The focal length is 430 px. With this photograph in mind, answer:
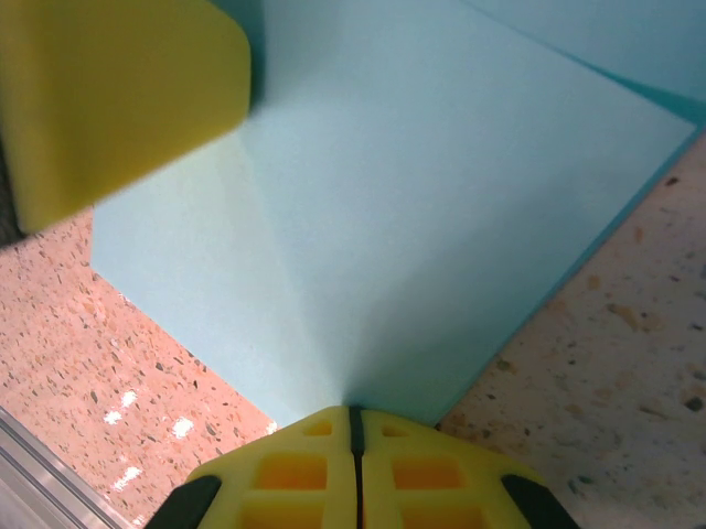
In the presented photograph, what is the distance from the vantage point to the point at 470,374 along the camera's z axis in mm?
75

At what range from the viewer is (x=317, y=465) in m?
0.07

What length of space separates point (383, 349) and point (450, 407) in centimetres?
1.6

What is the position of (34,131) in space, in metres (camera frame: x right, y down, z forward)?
(-0.032, -0.014, 0.043)

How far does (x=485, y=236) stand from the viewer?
6.5 cm

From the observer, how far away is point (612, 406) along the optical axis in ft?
0.21

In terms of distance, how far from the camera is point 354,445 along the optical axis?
0.07m

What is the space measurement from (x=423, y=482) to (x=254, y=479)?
0.03 m

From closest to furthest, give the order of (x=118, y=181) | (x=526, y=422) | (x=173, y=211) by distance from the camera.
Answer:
1. (x=118, y=181)
2. (x=526, y=422)
3. (x=173, y=211)

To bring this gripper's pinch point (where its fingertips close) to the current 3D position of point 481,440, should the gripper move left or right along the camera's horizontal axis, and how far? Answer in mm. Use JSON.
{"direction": "right", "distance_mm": 22}

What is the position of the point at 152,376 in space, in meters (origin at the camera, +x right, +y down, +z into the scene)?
(-0.059, 0.032, 0.126)

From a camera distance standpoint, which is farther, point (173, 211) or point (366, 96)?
point (173, 211)

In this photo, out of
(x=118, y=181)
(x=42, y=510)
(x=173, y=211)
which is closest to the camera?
(x=118, y=181)

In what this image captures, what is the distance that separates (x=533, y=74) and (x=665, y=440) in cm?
5.6

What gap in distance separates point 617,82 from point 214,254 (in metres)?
0.08

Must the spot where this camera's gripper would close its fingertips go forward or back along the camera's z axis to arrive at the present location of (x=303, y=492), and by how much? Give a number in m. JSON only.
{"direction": "back", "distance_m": 0.035}

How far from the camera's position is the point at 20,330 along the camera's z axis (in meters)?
0.16

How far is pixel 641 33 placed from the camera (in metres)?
0.05

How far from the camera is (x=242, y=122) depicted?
72mm

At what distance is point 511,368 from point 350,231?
3.5 centimetres

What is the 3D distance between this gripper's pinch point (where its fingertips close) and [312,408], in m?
0.01

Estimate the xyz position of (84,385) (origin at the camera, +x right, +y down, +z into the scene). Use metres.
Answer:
(-0.095, 0.041, 0.151)

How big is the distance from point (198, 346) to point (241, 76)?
2.71 inches

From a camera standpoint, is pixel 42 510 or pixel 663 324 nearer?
pixel 663 324

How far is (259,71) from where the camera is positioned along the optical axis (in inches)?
2.82

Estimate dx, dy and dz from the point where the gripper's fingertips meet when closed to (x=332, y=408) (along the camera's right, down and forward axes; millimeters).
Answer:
(-6, -6, -5)
